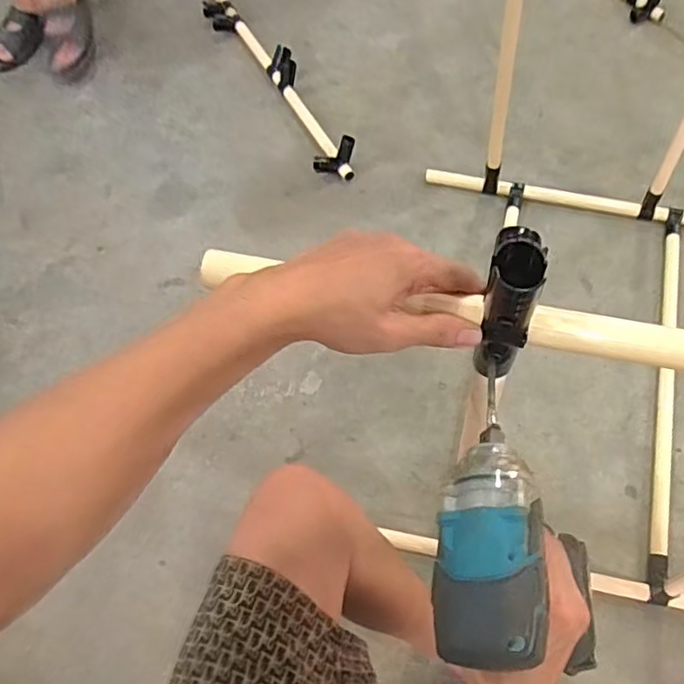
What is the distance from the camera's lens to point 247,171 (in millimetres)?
1489

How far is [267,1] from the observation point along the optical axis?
71.05 inches

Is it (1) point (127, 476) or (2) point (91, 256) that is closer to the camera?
(1) point (127, 476)

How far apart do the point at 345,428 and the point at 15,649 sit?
0.627 meters

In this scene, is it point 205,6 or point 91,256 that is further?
point 205,6

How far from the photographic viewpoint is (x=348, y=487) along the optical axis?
41.01 inches

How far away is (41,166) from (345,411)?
39.02 inches

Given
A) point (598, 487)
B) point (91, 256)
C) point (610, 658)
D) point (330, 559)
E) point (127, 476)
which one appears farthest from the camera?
point (91, 256)

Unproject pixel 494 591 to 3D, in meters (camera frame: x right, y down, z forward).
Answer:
(0.083, 0.136, 0.297)

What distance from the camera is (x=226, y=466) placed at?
1080mm

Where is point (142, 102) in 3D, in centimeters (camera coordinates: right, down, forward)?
(-47.3, -57.0, 164.5)

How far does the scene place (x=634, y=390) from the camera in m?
1.051

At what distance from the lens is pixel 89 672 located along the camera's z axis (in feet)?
3.036

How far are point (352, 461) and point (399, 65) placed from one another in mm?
1109

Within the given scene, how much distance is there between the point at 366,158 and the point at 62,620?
3.664ft

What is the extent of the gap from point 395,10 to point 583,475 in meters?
1.406

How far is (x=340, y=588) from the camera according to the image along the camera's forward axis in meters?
0.581

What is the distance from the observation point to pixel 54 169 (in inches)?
61.54

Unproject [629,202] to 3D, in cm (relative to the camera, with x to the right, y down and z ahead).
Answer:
(66.9, -31.7, 134.8)

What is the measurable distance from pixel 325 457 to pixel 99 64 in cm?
124.1

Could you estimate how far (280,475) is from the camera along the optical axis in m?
0.607

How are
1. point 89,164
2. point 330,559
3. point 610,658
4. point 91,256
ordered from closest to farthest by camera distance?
point 330,559, point 610,658, point 91,256, point 89,164

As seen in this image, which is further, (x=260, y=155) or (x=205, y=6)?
(x=205, y=6)
